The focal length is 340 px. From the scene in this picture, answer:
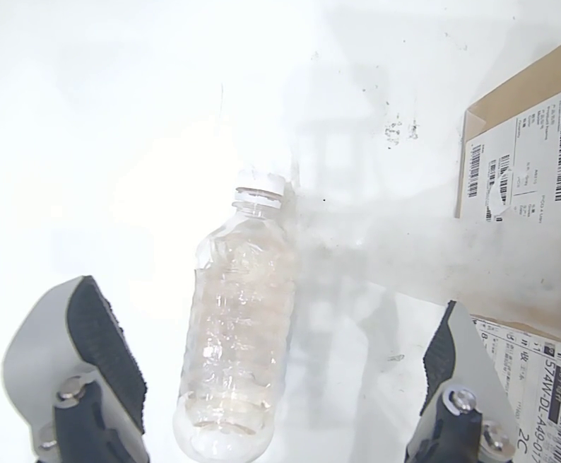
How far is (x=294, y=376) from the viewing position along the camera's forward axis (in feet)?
0.802

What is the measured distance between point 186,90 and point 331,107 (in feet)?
0.328

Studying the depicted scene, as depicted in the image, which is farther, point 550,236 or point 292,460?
point 292,460

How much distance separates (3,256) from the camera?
0.787 feet

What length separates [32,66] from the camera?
242mm

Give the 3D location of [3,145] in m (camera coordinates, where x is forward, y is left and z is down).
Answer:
(0.241, 0.198, -0.062)

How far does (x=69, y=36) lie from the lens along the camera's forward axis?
0.243m

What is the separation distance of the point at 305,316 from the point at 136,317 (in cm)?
12.6

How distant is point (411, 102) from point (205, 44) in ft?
0.481

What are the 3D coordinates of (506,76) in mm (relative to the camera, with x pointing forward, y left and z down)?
(249, -158, -109)

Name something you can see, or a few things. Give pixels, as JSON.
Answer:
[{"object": "bottle", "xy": [237, 327]}]

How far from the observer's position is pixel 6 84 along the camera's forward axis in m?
0.242

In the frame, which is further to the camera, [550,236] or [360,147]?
[360,147]

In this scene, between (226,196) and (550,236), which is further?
(226,196)

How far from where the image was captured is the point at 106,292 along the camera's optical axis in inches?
9.54

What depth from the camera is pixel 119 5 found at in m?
0.245

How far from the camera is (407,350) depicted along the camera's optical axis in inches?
9.73

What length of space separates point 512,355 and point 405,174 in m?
0.136
